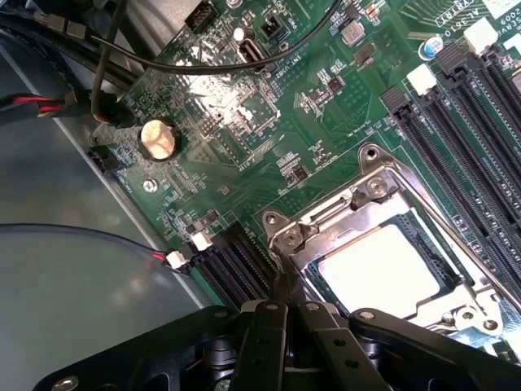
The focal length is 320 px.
A grasp on the flat square silver cpu seen at (381, 270) requires a jaw opening of about 0.042 metres.
The flat square silver cpu seen at (381, 270) and the green motherboard seen at (269, 123) are 0.085 metres apart.
